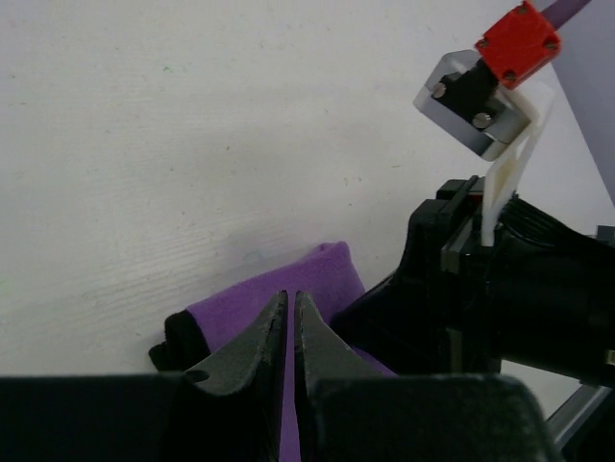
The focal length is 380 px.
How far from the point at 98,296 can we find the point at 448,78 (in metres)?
0.207

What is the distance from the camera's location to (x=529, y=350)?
149 mm

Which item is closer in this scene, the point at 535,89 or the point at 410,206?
the point at 535,89

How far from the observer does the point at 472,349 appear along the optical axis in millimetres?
158

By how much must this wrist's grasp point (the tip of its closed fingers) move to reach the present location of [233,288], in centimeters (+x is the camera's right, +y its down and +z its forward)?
(-3.5, 0.5, 5.4)

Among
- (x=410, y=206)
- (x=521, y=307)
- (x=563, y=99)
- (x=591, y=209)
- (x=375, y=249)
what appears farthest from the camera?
(x=563, y=99)

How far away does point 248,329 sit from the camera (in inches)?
4.02

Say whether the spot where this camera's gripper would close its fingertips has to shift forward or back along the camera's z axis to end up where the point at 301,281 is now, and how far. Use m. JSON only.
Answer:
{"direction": "forward", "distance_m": 0.079}

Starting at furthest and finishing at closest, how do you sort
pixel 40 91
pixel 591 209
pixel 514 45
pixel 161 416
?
pixel 591 209, pixel 40 91, pixel 514 45, pixel 161 416

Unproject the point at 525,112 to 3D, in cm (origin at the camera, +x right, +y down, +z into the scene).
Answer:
(7.2, -4.2, 12.7)

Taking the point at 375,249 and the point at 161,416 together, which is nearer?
the point at 161,416

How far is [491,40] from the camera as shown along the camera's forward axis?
119 mm

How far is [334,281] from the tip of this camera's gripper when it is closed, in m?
0.097

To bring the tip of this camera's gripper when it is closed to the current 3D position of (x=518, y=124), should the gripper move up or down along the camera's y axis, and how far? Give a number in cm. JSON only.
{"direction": "up", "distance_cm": 6.2}

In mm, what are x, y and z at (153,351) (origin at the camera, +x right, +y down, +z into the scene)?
(-90, 66, 209)

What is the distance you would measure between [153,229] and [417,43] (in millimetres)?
354

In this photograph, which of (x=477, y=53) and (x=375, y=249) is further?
(x=375, y=249)

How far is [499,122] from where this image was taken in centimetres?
13.2

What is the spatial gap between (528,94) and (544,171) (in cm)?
41.5

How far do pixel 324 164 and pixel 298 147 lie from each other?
0.083 feet

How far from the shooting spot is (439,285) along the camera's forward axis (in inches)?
6.33

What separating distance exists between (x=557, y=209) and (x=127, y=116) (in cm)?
48.5

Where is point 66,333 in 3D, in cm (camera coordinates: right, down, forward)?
(-13.2, 5.3, 19.7)

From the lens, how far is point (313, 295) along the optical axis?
231 millimetres

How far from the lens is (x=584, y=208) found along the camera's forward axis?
1.645ft

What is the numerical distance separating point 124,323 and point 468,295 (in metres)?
0.183

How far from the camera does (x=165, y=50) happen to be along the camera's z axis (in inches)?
10.58
